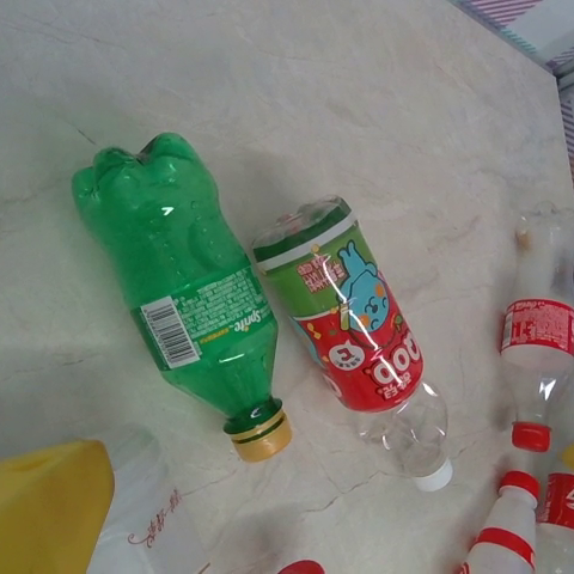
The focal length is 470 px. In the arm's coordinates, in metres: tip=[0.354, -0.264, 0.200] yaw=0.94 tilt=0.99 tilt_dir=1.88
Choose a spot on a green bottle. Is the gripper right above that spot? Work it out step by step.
Green bottle: at (182, 275)
Where the gripper would land: (139, 448)
Error right in the image ≈ 0.010 m
Error up in the image ≈ 0.071 m
Image right, in the arm's axes = (cos(yaw), sin(yaw)) = (cos(0.94), sin(0.94)) = (0.590, 0.808)
Image up, in the arm's axes = (-sin(yaw), cos(yaw)) = (-0.808, 0.590)
Move = error right * image right + error up * image up = 0.010 * (0.590, 0.808) + 0.071 * (-0.808, 0.590) = (-0.051, 0.050) m
Target = tip + move = (0.354, -0.264) + (-0.051, 0.050) = (0.303, -0.214) m
Distance to move = sqrt((-0.051)^2 + 0.050^2) = 0.071 m
Lined up (within 0.02 m)? 0.071 >= 0.02, so no
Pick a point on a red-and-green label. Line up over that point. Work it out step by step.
Red-and-green label: at (355, 329)
Where the gripper would land: (139, 448)
Error right in the image ≈ 0.107 m
Error up in the image ≈ 0.058 m
Image right, in the arm's axes = (cos(yaw), sin(yaw)) = (cos(0.94), sin(0.94)) = (0.590, 0.808)
Image up, in the arm's axes = (-sin(yaw), cos(yaw)) = (-0.808, 0.590)
Move = error right * image right + error up * image up = 0.107 * (0.590, 0.808) + 0.058 * (-0.808, 0.590) = (0.016, 0.121) m
Target = tip + move = (0.354, -0.264) + (0.016, 0.121) = (0.370, -0.143) m
Distance to move = sqrt(0.016^2 + 0.121^2) = 0.122 m
Lined up to begin with (within 0.02 m)? 0.122 >= 0.02, so no
